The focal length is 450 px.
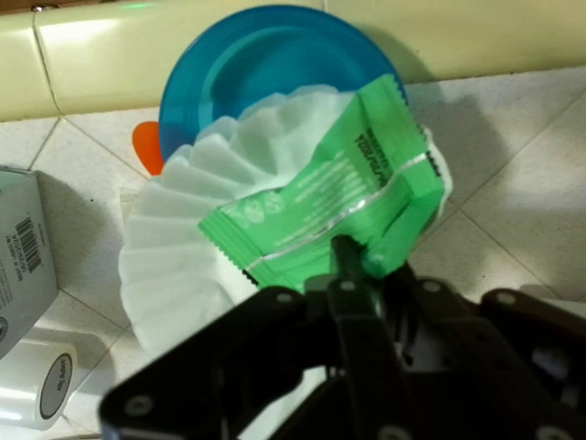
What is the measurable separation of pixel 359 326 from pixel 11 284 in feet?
0.75

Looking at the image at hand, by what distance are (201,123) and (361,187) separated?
0.354 feet

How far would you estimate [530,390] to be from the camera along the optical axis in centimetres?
8.0

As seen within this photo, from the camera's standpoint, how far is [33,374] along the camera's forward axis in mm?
285

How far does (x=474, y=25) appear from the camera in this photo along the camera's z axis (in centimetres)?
23.2

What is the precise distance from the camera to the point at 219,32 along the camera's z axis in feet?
0.70

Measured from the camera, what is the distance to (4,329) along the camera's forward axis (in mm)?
245

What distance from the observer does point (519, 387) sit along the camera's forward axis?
82 mm

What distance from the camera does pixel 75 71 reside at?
244 millimetres

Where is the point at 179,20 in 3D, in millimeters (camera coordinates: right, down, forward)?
(-60, -104, 233)

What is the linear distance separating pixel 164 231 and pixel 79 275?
15.1cm

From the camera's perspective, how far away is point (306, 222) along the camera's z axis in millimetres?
169

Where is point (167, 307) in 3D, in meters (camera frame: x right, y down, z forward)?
(-0.054, 0.037, 0.190)

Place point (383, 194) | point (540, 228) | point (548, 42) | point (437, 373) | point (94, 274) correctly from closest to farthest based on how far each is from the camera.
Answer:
point (437, 373) → point (383, 194) → point (548, 42) → point (540, 228) → point (94, 274)

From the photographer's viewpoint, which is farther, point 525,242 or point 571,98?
point 525,242

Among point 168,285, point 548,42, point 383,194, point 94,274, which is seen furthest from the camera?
point 94,274

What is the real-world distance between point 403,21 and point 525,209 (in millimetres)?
135

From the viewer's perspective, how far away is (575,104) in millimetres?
251

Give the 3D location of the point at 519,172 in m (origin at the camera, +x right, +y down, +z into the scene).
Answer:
(0.133, -0.028, 0.267)

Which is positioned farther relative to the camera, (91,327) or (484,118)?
(91,327)

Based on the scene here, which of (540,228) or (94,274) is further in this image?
(94,274)

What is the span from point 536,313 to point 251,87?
0.17 metres

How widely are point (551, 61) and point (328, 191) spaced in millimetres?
163
